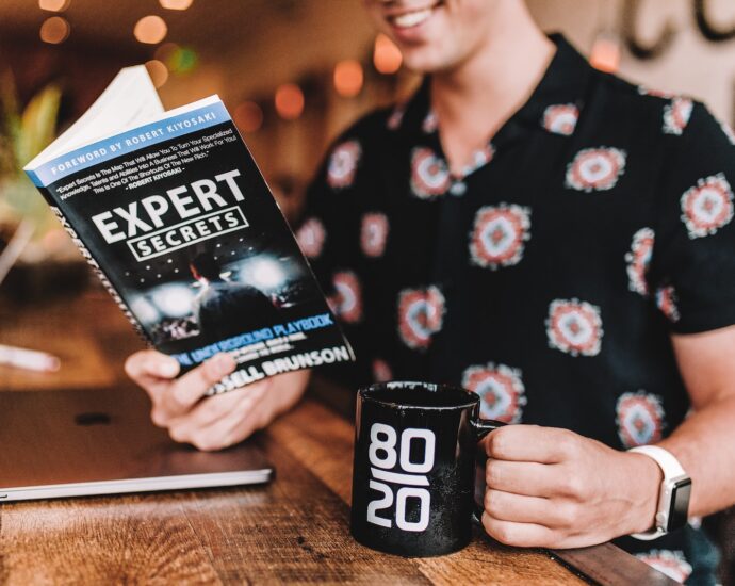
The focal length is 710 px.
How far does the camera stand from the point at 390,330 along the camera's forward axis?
1217 mm

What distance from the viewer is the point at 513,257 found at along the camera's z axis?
41.1 inches

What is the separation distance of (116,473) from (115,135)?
323 millimetres

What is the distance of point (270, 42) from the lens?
6.63 meters

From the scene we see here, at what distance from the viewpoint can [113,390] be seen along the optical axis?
41.9 inches

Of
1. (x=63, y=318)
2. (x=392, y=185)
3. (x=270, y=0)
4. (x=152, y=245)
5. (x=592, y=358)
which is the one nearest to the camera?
(x=152, y=245)

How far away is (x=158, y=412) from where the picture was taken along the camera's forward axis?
831 mm

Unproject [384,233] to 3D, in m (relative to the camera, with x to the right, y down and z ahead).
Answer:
(0.03, -0.10, 1.22)

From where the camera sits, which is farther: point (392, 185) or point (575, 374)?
point (392, 185)

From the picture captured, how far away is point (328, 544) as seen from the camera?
0.58m

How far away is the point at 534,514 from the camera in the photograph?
578mm

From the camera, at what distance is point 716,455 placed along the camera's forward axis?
0.74 metres

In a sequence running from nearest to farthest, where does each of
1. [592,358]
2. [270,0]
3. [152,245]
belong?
[152,245], [592,358], [270,0]

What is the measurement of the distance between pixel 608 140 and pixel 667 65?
144 cm

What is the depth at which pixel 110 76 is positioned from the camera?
732cm

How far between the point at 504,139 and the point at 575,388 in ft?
1.25

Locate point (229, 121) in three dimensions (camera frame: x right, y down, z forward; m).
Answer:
(-0.12, -0.15, 0.62)

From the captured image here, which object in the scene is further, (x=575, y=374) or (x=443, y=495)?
(x=575, y=374)

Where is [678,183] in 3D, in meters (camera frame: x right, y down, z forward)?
(0.41, -0.14, 0.93)

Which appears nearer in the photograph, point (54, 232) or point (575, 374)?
point (575, 374)

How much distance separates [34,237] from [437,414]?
4.36 ft

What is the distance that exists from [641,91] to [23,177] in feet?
3.94

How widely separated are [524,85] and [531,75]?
0.8 inches
